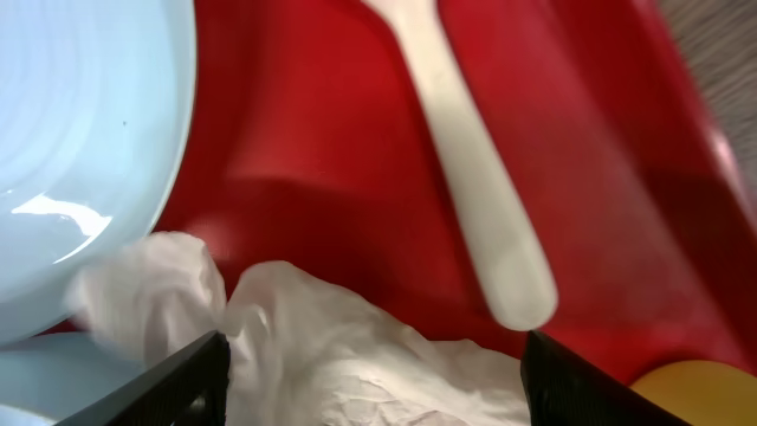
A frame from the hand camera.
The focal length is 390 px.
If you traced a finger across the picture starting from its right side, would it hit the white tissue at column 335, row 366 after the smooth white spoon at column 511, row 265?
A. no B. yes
B
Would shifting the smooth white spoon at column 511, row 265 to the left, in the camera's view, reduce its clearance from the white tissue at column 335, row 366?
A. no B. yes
B
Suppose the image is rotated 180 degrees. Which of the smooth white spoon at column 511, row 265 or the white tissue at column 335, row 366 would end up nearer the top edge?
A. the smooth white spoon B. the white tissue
B
